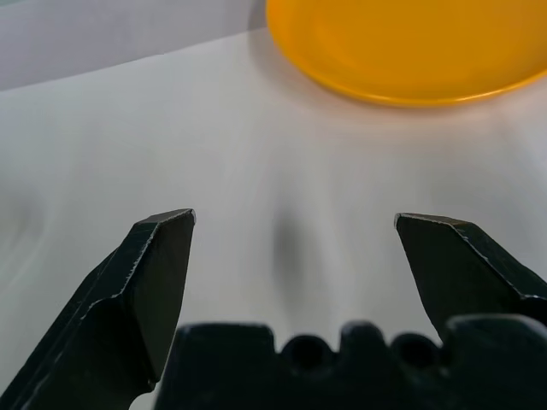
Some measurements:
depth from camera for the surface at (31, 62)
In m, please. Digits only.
0.292

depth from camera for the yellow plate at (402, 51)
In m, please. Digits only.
0.222

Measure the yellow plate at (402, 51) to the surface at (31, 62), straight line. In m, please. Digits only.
0.303

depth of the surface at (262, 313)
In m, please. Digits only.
0.160

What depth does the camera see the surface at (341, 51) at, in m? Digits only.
0.230

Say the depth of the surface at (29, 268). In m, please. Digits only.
0.194

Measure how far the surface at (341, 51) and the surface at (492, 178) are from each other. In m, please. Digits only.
0.124

